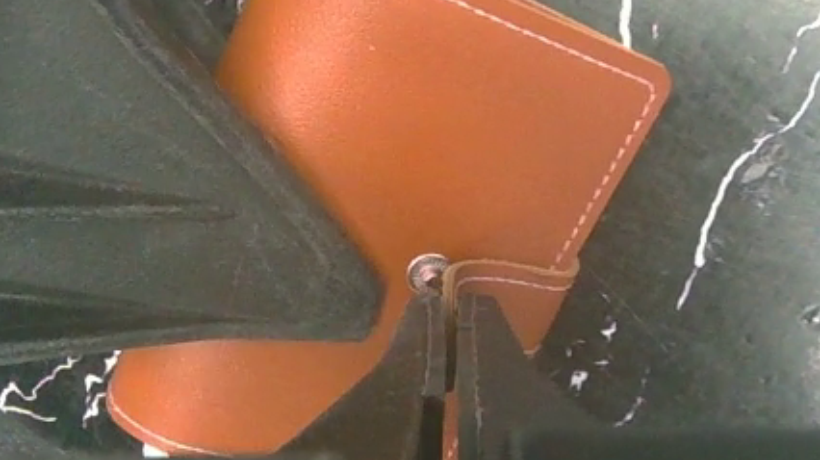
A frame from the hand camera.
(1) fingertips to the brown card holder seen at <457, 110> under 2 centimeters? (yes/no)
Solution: No
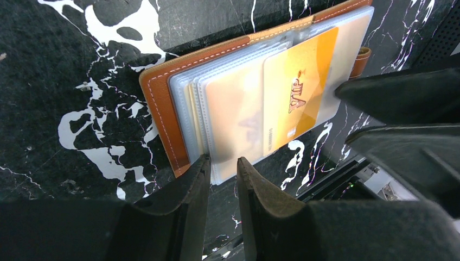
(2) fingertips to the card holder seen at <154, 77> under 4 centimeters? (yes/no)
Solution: No
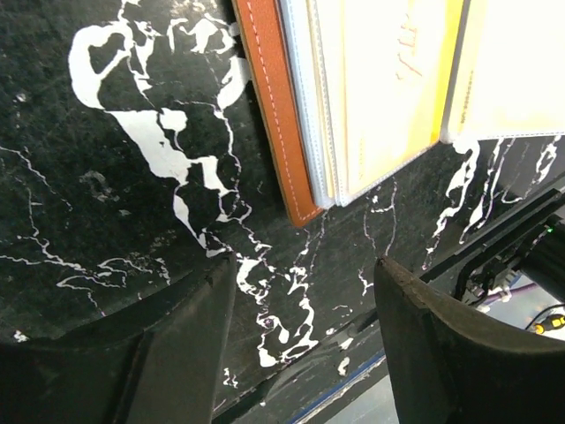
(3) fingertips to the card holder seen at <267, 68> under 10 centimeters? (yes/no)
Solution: Yes
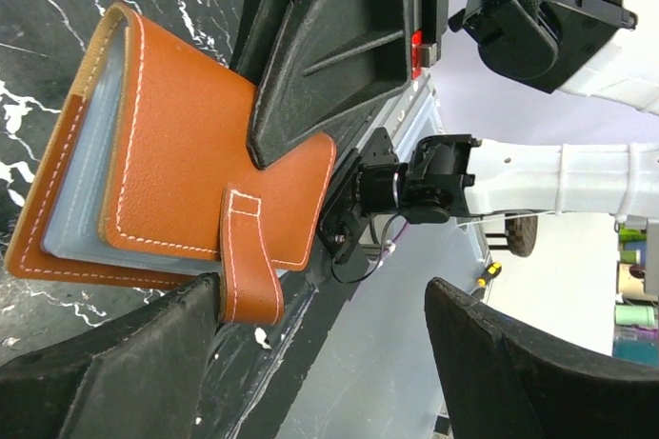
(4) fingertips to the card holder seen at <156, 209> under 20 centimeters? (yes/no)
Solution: Yes
